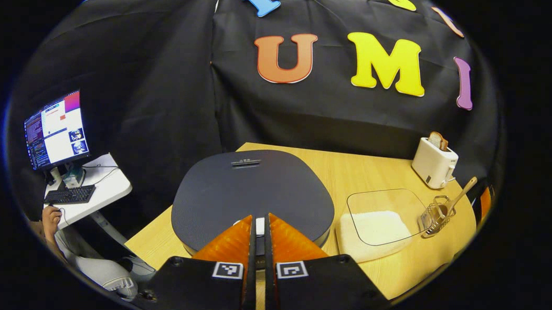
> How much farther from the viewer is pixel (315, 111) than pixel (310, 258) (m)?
0.587
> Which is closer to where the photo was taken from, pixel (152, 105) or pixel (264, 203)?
pixel (264, 203)
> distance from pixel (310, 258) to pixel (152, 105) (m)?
0.914
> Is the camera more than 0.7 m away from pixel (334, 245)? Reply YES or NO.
NO
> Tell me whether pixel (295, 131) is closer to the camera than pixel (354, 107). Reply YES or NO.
NO
